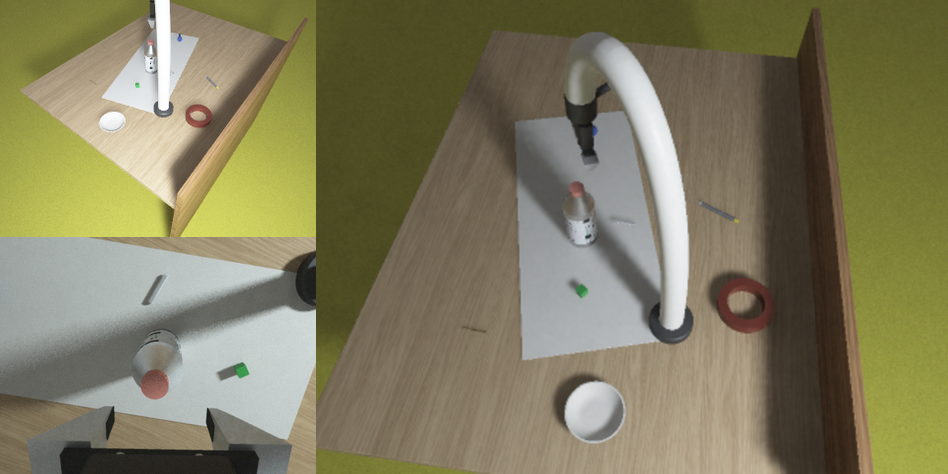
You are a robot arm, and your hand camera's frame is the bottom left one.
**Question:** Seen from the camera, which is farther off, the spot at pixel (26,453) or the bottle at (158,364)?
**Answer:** the spot at pixel (26,453)

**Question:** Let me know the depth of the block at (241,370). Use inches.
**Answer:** roughly 15.6 in

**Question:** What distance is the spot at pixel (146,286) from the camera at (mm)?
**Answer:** roughly 385 mm

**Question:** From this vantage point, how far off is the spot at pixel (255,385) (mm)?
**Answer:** roughly 423 mm

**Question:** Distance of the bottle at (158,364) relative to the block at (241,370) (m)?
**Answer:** roughly 0.193 m

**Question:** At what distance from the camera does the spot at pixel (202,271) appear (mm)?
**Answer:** roughly 374 mm

